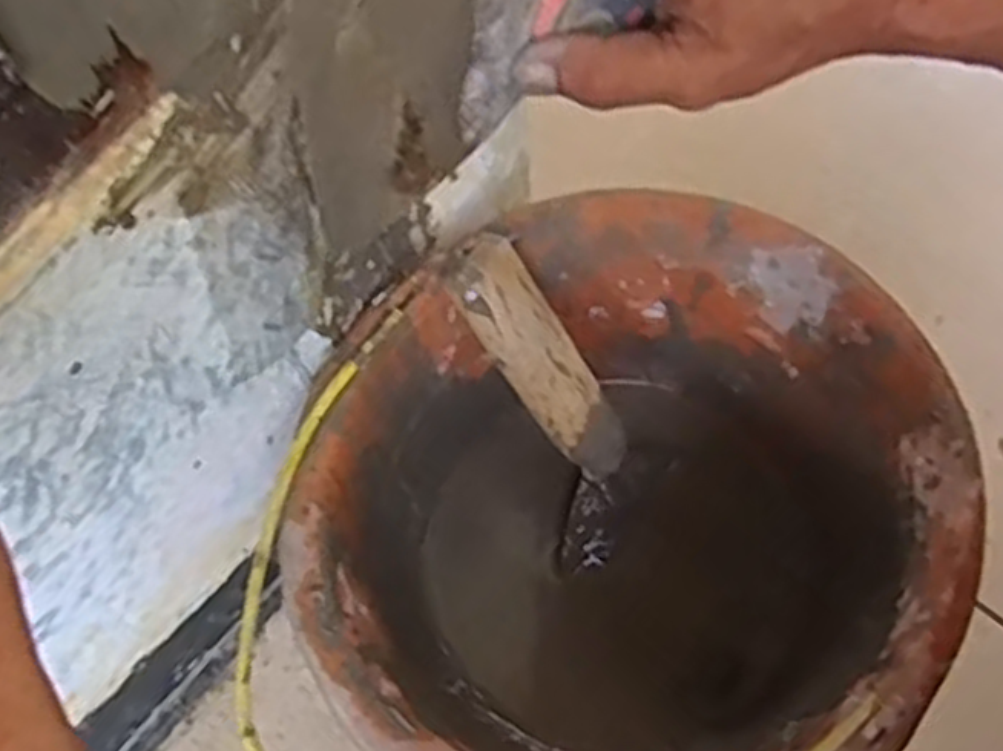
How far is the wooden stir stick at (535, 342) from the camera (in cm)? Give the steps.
Opposite edges: (465, 244), (610, 476)
True size ~ 12.3 cm
Size in pixels = sqrt((610 - 465)**2 + (476 - 244)**2) = 274 px
Focal length ~ 1080 px
Depth = focal length * true size / size in pixels = 1080 * 12.3 / 274 = 48.5 cm
